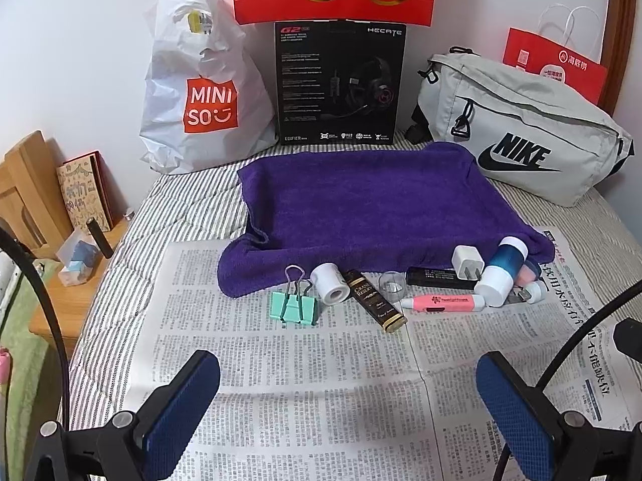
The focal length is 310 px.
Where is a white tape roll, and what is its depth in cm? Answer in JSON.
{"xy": [332, 289], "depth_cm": 28.6}
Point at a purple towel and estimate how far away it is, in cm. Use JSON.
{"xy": [362, 210], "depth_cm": 39.8}
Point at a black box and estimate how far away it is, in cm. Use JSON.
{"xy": [337, 76], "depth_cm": 44.3}
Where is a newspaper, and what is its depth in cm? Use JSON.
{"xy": [346, 443], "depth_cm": 20.6}
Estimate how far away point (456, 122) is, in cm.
43.5
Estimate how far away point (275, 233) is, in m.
0.363
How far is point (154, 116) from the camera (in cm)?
38.5
